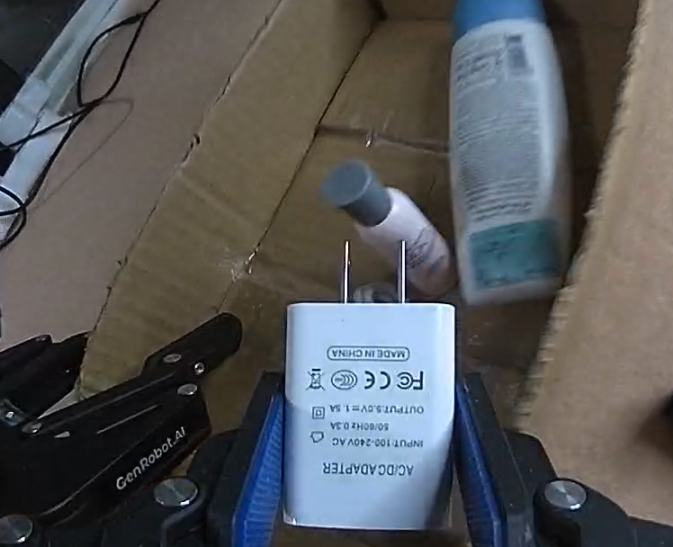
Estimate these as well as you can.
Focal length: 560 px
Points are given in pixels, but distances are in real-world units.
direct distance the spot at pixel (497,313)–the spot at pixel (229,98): 0.148 m
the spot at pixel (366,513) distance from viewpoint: 0.102 m
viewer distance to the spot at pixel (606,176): 0.132 m
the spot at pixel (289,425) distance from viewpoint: 0.108 m
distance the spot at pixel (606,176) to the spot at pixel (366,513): 0.101 m
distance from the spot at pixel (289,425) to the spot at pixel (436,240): 0.104 m
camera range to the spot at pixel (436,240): 0.191 m
